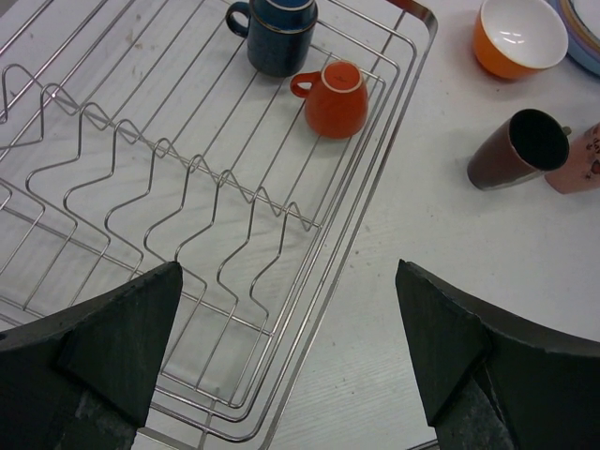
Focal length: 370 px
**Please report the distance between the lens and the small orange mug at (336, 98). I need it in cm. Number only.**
33

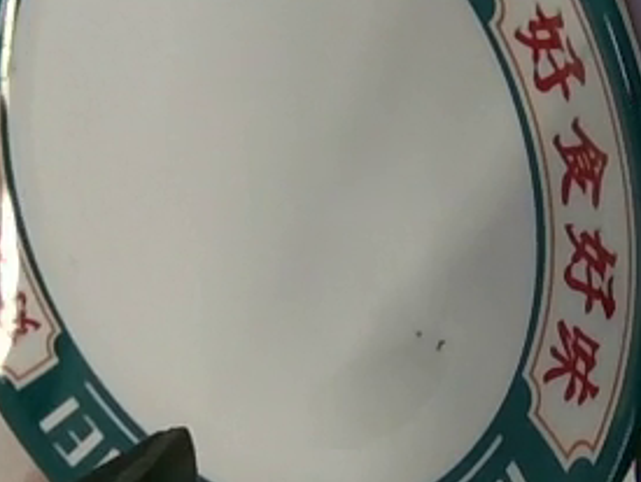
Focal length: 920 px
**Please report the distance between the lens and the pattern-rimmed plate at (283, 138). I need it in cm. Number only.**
21

